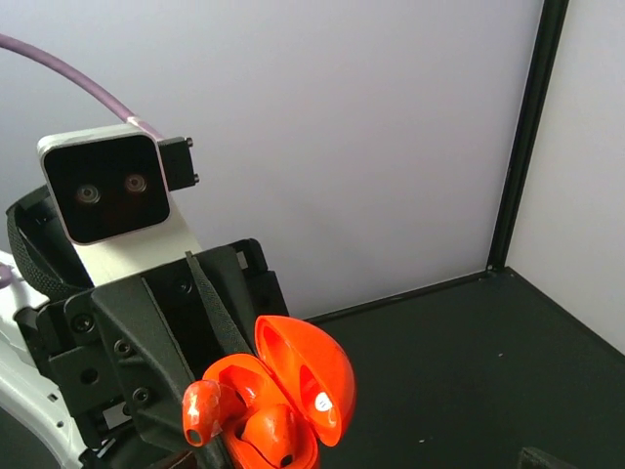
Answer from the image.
The spot at 553,211 is at a depth of 76 cm.
The spot at 618,343 appears at a camera distance of 68 cm.
Measured point to point, the spot at 104,76 and the spot at 465,238 are 71 cm apart.
The depth of the spot at 238,416 is 11 cm.
